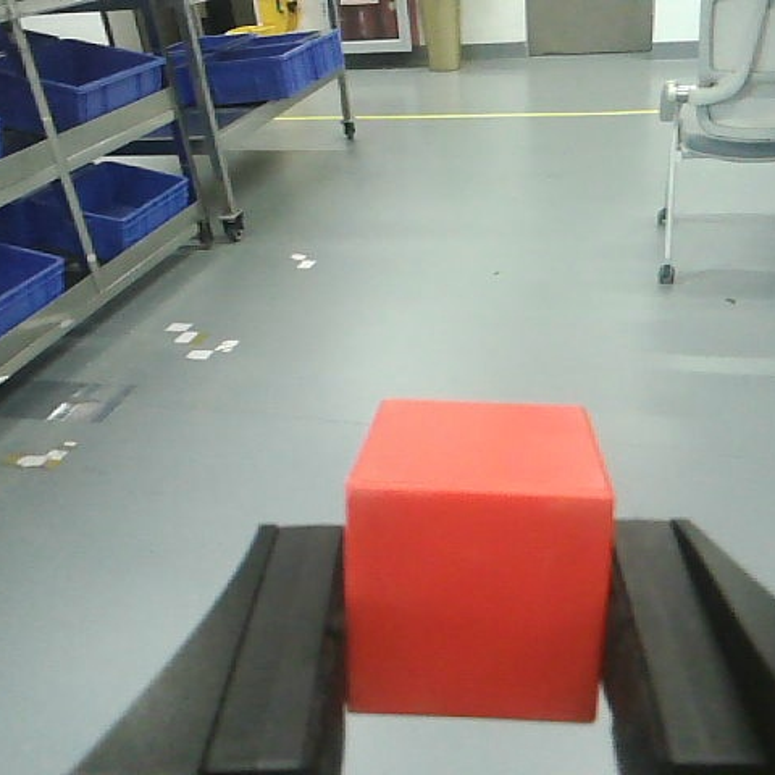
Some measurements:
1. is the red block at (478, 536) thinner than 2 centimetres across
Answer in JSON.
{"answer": false}
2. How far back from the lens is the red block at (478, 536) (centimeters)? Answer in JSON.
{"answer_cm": 9.6}
